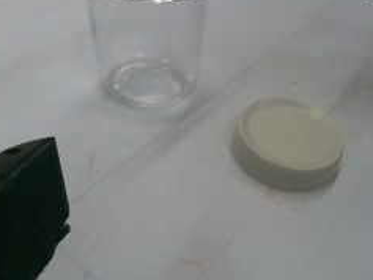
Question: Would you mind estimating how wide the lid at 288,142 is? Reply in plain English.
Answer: Around 3.2 inches, I'd say.

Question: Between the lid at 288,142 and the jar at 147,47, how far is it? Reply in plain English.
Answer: I get 4.8 inches.

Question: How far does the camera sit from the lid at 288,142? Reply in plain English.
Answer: Its depth is about 9.8 inches.

